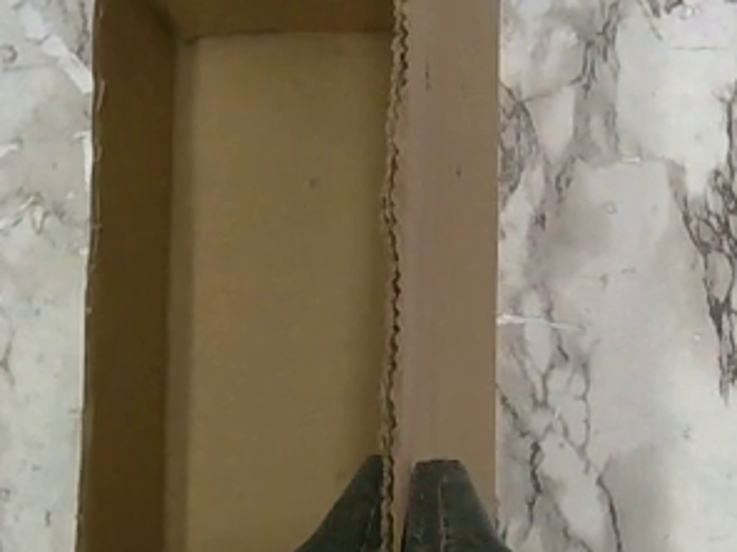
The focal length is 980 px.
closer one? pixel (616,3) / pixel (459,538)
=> Pixel (459,538) is in front.
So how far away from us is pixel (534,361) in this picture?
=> Maybe 11.6in.
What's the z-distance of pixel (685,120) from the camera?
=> About 12.1in.
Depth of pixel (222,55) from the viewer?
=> Close to 12.3in.
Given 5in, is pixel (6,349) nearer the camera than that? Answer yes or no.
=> no
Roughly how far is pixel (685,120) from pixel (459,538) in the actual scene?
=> That's roughly 9.2in.
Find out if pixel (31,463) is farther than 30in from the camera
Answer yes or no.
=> no
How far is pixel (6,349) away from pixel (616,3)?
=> About 8.6in apart.
